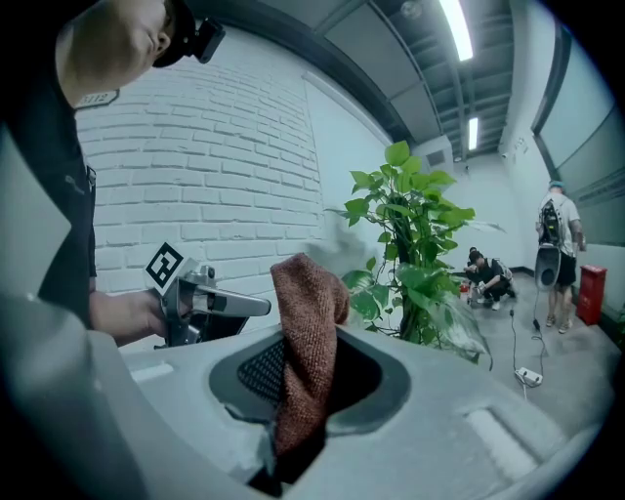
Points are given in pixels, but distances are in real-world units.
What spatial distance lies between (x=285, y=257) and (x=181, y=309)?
45.3 centimetres

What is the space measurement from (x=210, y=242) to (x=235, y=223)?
11.1 centimetres

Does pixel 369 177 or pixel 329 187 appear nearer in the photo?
pixel 369 177

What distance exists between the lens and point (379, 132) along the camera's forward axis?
5.162 ft

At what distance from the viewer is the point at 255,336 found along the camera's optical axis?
7.6 cm

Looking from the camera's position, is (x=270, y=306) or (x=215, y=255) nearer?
(x=270, y=306)

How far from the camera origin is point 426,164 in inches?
91.68

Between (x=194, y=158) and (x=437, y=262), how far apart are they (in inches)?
37.45

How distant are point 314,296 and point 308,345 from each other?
28mm

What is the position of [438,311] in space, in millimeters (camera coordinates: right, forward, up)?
(309, 286, -150)

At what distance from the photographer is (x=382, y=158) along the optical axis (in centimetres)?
155.2

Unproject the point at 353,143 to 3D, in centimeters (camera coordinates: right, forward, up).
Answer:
(34.7, 111.9, 95.4)

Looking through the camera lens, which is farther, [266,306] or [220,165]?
[220,165]

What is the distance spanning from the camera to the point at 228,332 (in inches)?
7.82

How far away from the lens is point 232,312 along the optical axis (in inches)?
6.91

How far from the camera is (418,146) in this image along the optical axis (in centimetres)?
228.2

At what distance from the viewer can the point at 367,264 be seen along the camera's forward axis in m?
0.900
